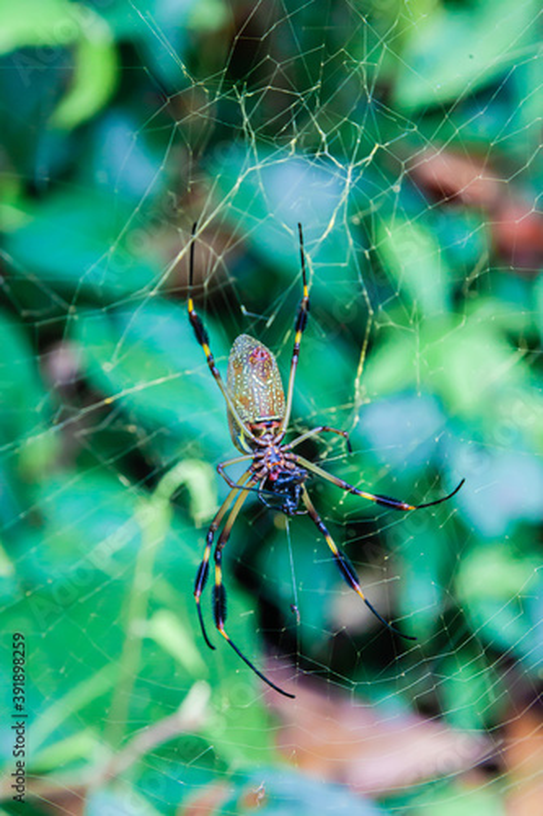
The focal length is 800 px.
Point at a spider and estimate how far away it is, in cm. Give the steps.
Pixel: (269, 456)
Opposite edges: (194, 224), (292, 694)
Size in the image = sqrt((292 - 194)^2 + (694 - 224)^2) = 480 px
Actual size ≈ 8.6 cm
Depth = focal length * actual size / size in the image = 800 * 8.6 / 480 = 14.3 cm
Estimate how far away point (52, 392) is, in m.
0.144
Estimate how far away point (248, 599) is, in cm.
14.3
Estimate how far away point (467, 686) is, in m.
0.142
